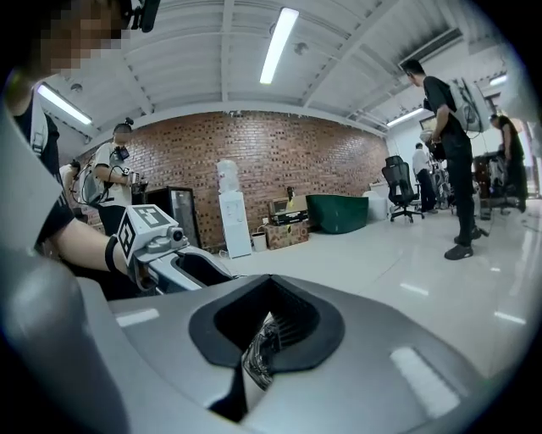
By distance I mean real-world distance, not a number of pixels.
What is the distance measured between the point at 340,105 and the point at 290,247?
141.84 inches

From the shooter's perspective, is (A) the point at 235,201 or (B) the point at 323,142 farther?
(B) the point at 323,142

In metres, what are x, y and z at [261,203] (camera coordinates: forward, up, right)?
(2.133, 0.143, -0.168)

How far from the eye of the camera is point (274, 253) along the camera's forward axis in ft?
5.319

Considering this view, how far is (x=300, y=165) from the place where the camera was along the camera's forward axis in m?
2.337

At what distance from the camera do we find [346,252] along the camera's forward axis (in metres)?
1.219

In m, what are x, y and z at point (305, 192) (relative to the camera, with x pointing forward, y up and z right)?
(2.361, 0.370, 0.645)

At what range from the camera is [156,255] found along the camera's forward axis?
0.456ft

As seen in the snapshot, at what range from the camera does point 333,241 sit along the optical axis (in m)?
1.648

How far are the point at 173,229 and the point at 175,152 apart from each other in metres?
2.352

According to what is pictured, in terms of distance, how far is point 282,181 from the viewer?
2237 millimetres

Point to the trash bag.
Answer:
[257,360]

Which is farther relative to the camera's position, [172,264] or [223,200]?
[223,200]

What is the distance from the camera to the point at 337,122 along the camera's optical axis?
2.674 meters

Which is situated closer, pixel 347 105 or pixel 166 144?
pixel 166 144

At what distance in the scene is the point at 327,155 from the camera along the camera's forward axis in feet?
8.288

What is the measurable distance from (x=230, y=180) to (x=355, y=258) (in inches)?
66.72

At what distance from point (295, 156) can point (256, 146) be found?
2.547 feet
